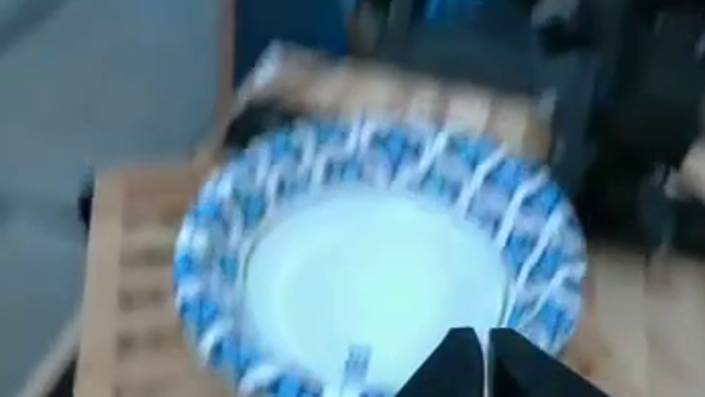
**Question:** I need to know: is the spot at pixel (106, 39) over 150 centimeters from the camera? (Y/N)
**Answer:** Y

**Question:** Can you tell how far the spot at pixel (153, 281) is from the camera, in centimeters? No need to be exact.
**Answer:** 34 centimeters

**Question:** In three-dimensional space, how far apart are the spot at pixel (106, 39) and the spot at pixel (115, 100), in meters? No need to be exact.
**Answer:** 0.35 meters

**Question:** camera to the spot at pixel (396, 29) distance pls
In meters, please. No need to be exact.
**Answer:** 2.23 meters

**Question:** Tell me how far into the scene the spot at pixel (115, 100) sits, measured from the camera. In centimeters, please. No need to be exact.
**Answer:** 203 centimeters

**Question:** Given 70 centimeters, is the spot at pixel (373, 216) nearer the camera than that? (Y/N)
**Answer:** Y

